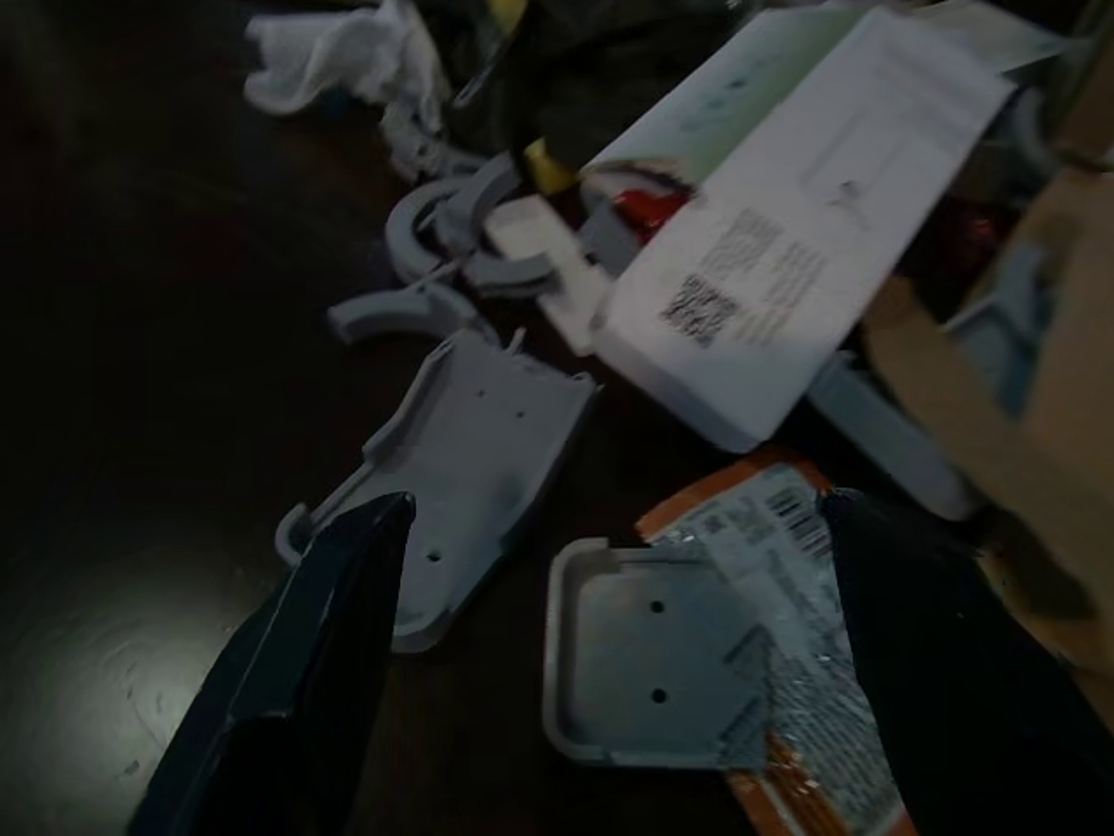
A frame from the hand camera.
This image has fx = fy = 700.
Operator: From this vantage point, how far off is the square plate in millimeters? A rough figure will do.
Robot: 149 mm
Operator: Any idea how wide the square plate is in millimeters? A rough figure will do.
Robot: 48 mm
